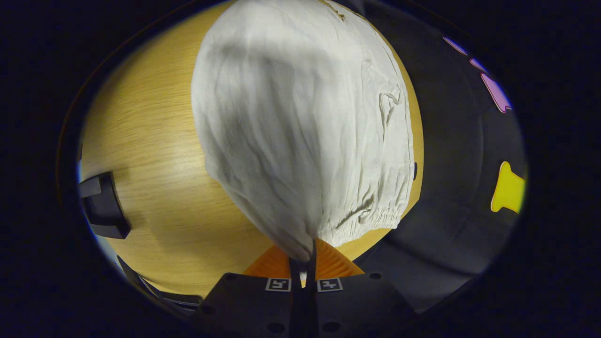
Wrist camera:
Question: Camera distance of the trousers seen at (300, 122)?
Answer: approx. 129 millimeters

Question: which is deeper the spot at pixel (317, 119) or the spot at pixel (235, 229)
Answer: the spot at pixel (317, 119)

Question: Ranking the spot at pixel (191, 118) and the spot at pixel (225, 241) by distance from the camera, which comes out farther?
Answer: the spot at pixel (225, 241)

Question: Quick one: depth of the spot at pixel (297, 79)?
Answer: approx. 120 millimeters

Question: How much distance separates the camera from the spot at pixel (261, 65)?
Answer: approx. 100 millimeters

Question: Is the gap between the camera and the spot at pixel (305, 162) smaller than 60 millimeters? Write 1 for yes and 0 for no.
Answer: 0

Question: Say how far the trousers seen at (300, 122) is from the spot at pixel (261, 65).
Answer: approx. 74 millimeters

